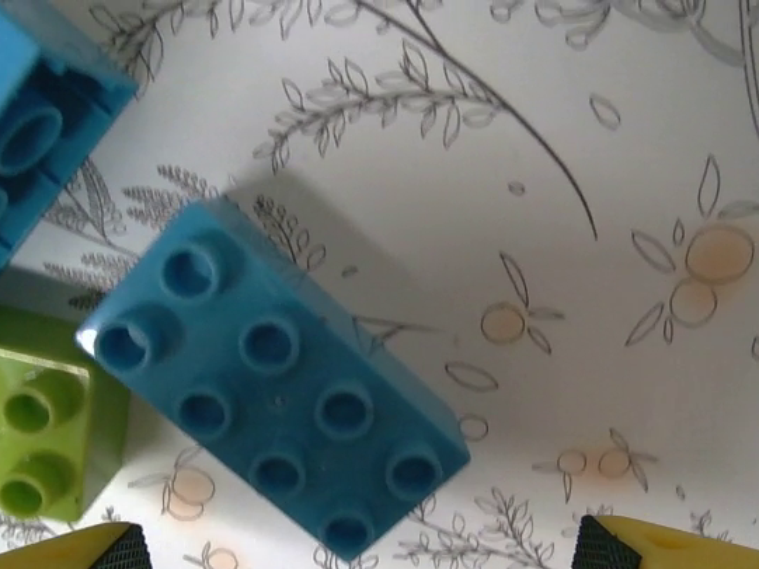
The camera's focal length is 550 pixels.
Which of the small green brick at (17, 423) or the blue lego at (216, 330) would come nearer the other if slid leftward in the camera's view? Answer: the blue lego
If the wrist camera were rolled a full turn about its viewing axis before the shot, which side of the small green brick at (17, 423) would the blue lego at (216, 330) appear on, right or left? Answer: right
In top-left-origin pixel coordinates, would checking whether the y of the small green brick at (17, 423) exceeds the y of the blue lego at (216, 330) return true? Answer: yes
